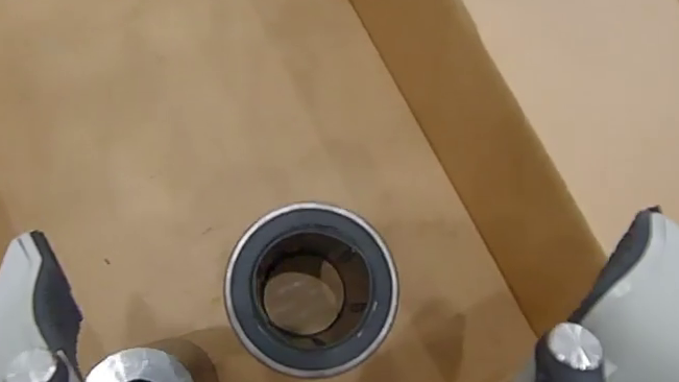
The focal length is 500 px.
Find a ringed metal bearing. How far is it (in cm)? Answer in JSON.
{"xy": [306, 242], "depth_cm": 16.6}
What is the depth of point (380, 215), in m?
0.222
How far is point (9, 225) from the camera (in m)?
0.214
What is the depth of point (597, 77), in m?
0.188
